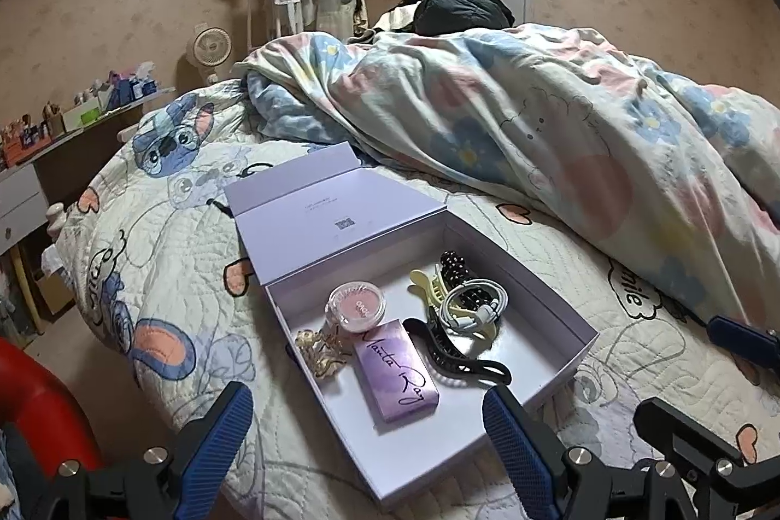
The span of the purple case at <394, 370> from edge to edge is 5.0 cm.
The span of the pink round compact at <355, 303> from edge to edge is 5.5 cm.
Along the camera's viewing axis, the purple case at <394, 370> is 28.0 cm out.
